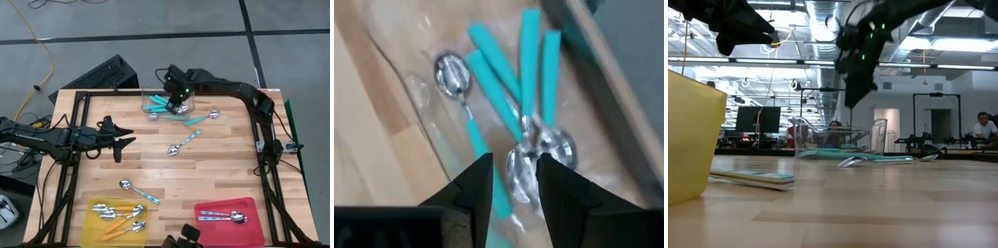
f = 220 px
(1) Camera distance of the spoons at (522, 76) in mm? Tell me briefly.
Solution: It's 229 millimeters away.
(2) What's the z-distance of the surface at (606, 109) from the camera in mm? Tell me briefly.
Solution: It's roughly 242 millimeters from the lens.
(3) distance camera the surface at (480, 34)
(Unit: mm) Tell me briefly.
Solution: Estimated at 236 millimeters.
